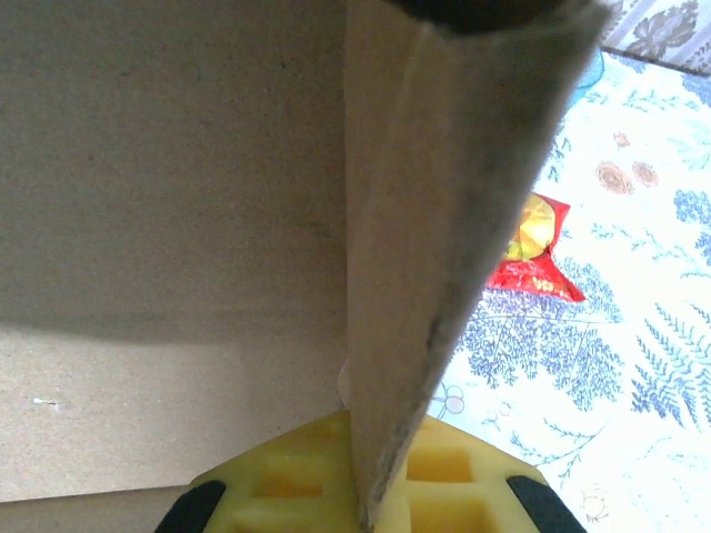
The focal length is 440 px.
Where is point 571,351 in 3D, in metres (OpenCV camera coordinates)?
(0.133, 0.053, 0.269)

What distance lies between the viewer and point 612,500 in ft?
0.768

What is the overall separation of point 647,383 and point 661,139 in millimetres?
253

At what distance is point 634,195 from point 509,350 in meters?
0.200

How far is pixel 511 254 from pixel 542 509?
0.719 ft

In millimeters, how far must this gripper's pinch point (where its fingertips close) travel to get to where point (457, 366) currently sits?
161

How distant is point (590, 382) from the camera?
10.36 inches

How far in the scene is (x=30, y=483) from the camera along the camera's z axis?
0.535 feet

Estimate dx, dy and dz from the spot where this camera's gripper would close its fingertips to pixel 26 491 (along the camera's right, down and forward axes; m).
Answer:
(-0.128, 0.050, 0.071)

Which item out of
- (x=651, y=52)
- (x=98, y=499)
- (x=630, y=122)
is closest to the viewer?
(x=98, y=499)

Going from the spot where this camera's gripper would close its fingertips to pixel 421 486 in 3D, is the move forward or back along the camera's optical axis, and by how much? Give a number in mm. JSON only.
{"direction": "back", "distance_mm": 33}

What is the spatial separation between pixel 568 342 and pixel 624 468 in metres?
0.075

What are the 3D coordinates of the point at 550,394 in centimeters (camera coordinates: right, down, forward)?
(11.2, 7.5, 25.2)

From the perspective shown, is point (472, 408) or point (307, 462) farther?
point (472, 408)

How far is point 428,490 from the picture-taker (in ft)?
0.199

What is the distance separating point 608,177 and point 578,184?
3.7 cm

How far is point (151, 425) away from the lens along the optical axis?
0.530 feet

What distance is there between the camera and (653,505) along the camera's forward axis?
0.239 m

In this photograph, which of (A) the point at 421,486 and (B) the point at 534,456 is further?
(B) the point at 534,456

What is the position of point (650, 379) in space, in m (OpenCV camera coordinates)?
(0.188, 0.073, 0.276)

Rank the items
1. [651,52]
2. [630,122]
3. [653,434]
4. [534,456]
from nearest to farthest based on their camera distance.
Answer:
[534,456] < [653,434] < [630,122] < [651,52]

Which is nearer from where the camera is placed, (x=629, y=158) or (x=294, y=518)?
(x=294, y=518)

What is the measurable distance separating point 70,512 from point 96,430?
3.8cm

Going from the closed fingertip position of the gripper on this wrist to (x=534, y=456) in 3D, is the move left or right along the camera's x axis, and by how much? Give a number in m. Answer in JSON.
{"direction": "right", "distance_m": 0.094}

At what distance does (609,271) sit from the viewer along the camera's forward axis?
1.011 ft

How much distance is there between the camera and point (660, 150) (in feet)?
1.291

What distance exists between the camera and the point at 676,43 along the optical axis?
459 millimetres
